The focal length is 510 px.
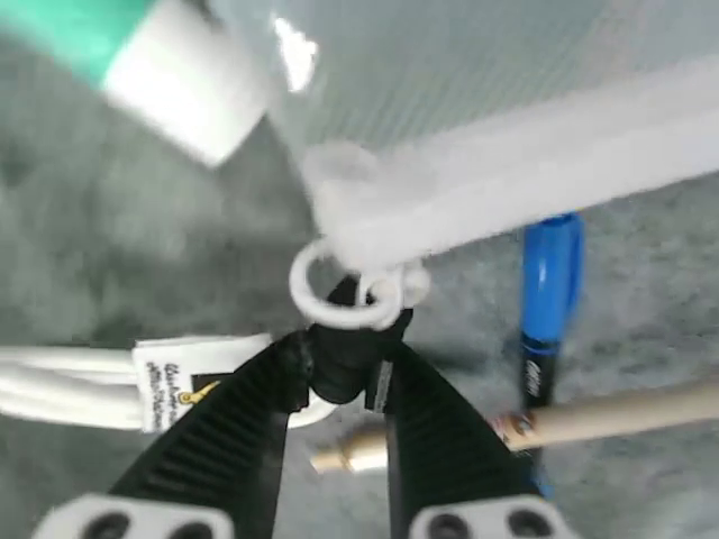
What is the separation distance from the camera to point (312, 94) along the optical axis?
0.101 metres

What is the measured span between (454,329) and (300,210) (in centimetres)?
6.0

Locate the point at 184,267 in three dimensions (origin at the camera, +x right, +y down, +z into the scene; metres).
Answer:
(-0.046, -0.001, 0.126)

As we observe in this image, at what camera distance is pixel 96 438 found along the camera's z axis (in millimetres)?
163

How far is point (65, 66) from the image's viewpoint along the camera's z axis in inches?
3.73

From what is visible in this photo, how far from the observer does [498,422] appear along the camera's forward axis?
158mm

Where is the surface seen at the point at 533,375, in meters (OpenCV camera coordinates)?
(0.049, 0.032, 0.152)

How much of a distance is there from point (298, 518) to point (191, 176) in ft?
0.506

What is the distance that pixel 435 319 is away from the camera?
14.6 cm

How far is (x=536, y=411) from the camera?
6.13 inches

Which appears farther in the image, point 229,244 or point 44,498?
point 44,498

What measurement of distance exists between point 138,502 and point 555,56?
0.356ft

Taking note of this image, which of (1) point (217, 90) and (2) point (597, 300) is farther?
(2) point (597, 300)

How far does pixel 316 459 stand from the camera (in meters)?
0.178

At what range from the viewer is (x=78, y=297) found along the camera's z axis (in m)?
0.128

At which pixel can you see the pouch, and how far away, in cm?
(506, 67), 10.2 cm

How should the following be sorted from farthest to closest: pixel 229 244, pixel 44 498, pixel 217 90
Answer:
pixel 44 498 > pixel 229 244 > pixel 217 90
